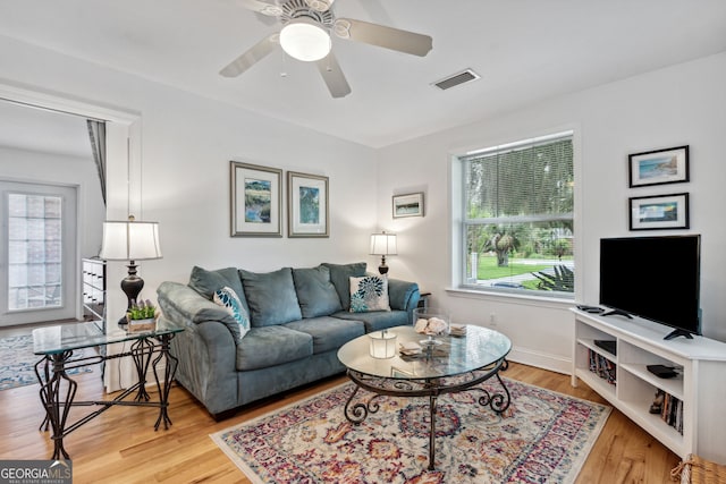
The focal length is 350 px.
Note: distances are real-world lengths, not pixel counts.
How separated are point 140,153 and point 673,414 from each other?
4022mm

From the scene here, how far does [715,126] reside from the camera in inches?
96.0

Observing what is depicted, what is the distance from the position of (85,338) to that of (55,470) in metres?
0.66

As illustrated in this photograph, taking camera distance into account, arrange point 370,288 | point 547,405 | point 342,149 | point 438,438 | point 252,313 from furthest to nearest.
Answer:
1. point 342,149
2. point 370,288
3. point 252,313
4. point 547,405
5. point 438,438

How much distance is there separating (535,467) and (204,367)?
2.04m

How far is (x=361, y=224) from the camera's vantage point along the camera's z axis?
4.66 metres

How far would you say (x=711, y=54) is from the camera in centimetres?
245

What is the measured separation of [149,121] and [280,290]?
1791 millimetres

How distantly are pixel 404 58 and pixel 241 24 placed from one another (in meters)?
1.11

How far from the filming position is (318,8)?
5.07ft

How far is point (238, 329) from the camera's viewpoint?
2.42m

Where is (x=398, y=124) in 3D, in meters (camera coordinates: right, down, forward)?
(0.40, -1.32, 3.92)

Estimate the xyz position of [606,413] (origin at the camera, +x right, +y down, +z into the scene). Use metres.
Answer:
(1.65, 1.16, 2.37)

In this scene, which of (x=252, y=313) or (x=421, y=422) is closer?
(x=421, y=422)

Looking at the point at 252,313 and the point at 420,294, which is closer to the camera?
the point at 252,313

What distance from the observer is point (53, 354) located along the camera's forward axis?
180 cm

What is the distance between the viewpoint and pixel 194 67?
266cm

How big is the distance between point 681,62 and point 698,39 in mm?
332

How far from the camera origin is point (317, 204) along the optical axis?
4141 millimetres

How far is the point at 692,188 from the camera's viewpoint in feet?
8.26

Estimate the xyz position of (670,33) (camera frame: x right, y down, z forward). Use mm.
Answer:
(1951, -1322, 2217)

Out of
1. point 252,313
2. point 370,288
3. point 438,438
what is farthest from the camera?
point 370,288

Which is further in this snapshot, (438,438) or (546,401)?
(546,401)
